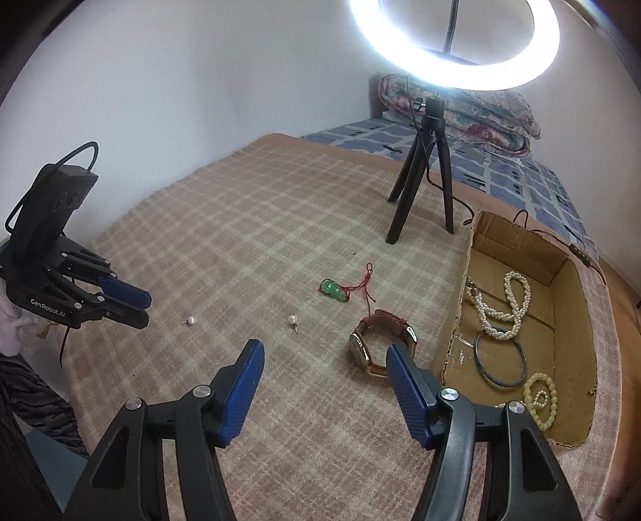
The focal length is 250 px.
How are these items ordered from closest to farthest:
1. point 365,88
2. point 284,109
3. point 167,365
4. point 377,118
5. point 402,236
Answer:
point 167,365, point 402,236, point 284,109, point 365,88, point 377,118

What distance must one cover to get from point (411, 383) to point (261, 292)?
0.206 metres

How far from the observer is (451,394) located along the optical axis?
0.070 m

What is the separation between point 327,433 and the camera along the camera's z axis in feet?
0.539

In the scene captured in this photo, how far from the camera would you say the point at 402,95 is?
82.8cm

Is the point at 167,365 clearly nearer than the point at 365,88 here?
Yes

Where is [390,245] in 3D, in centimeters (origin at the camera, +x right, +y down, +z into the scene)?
(8.8, -4.5, 31.2)

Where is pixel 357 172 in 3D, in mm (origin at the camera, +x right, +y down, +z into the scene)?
(73, -218, 465)

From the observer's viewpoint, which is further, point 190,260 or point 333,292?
point 190,260

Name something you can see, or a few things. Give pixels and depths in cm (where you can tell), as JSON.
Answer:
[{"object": "pearl necklace", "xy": [502, 315]}, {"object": "cardboard box", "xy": [577, 289]}, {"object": "folded quilt", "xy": [461, 108], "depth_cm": 73.0}, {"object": "black tripod", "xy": [417, 176], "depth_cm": 27.7}, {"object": "red cord", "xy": [333, 289]}, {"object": "bangle", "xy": [501, 361]}]

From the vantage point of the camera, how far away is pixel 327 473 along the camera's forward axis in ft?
0.463

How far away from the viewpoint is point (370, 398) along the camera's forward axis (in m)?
0.182

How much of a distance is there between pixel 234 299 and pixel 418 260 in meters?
0.222

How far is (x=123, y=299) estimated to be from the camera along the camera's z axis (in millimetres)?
171

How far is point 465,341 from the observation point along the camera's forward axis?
0.206 metres

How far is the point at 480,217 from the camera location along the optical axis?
0.270m

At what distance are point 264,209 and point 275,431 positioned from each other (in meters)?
0.314

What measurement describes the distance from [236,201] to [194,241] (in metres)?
0.112
